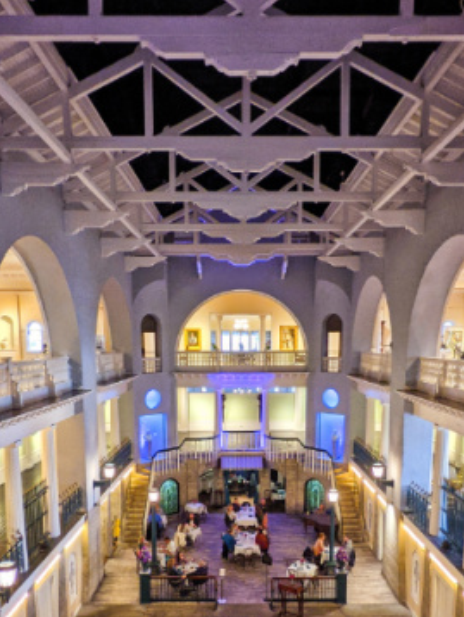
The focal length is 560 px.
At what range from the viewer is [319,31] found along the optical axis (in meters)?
6.29

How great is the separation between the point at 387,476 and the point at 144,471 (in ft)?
33.4

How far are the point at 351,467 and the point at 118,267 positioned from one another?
11.9 meters

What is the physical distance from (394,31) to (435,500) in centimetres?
1017

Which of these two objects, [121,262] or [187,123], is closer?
[187,123]

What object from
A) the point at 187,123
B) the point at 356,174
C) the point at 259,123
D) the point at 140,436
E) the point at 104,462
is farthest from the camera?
the point at 140,436

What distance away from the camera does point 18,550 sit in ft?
33.2

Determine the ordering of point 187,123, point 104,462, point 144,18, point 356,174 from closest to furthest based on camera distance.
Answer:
point 144,18 < point 187,123 < point 356,174 < point 104,462

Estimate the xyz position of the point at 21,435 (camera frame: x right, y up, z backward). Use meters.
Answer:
(-4.02, -2.44, -10.52)

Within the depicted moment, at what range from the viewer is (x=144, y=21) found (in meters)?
6.21

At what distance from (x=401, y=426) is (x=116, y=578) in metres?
9.57

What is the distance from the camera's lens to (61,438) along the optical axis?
14.7 m

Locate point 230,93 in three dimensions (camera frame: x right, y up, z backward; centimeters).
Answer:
(-3, 435, -1265)

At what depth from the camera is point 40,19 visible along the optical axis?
621cm

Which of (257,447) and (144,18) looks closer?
(144,18)

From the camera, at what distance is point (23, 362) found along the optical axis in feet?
37.3

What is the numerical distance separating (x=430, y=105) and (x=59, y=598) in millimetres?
12862

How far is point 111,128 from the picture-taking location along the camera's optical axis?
13.0 meters

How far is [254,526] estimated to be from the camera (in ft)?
61.6

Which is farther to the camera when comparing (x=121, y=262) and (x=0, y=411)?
(x=121, y=262)

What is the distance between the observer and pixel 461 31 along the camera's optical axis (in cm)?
619

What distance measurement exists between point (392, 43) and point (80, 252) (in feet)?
28.9

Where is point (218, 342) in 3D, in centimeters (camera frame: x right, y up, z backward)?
(-71, -185, -2895)
